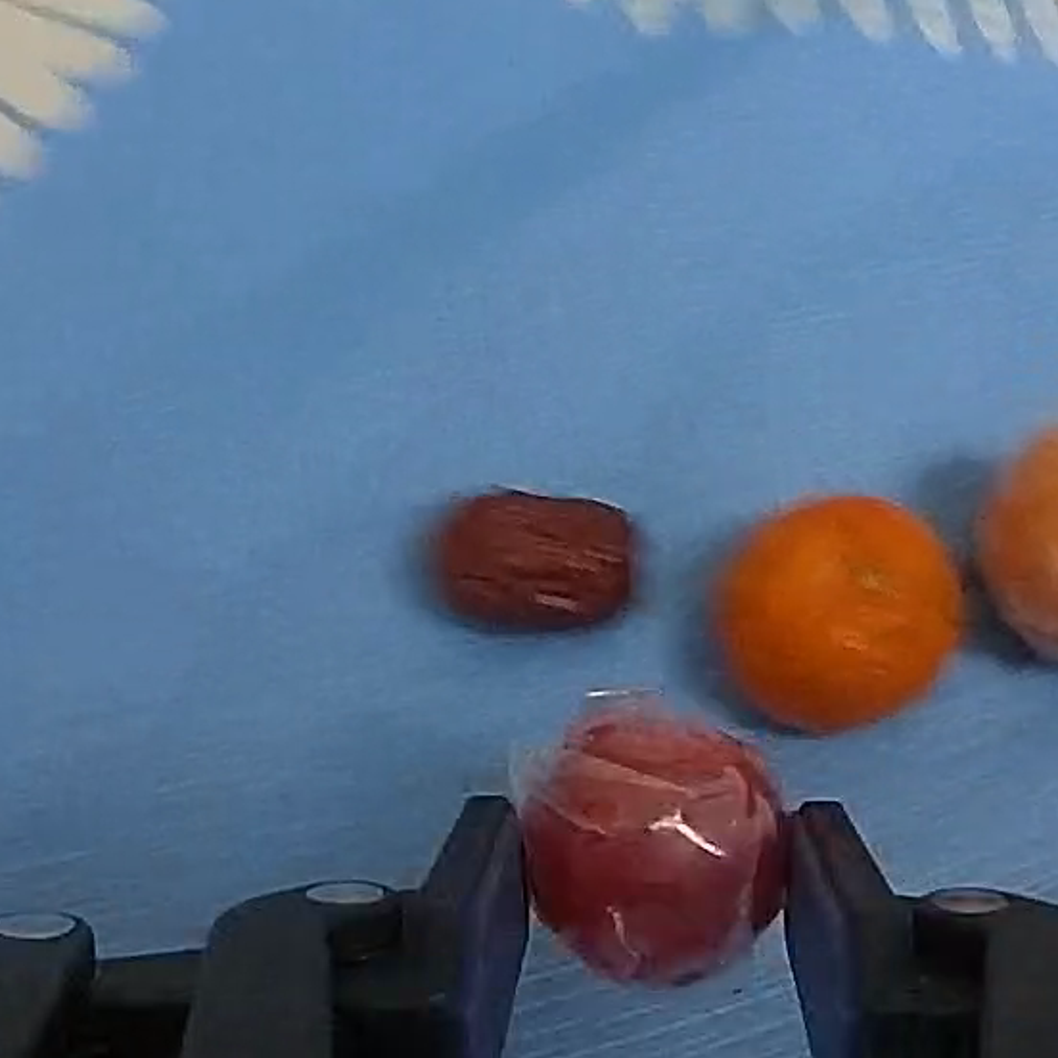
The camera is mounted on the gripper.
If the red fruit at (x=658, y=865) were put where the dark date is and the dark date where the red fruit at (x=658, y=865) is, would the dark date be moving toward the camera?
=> Yes
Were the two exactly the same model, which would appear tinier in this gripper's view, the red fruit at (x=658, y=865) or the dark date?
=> The dark date
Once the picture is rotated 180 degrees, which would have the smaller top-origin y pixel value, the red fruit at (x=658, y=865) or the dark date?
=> The red fruit
